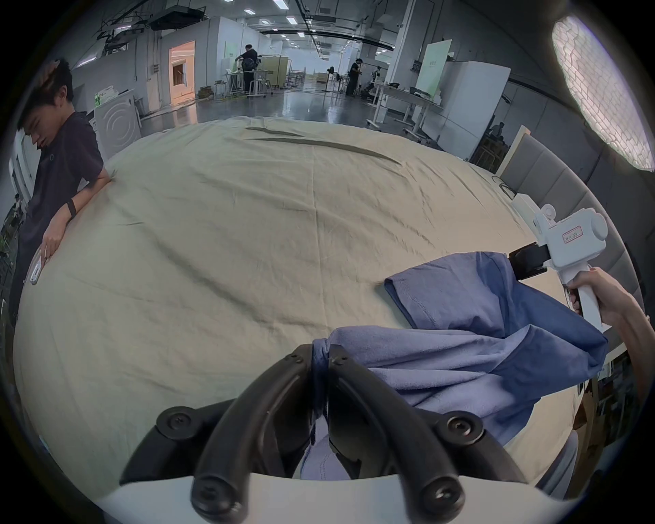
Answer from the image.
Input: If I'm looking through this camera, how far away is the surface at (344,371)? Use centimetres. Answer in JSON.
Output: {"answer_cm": 7.5}
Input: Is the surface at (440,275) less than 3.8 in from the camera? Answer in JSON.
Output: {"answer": false}
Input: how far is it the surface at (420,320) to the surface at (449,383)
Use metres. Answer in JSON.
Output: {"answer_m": 0.075}
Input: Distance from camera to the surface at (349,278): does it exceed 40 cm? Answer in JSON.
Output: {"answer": false}
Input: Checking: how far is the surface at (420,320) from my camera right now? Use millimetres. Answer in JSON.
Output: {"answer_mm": 183}
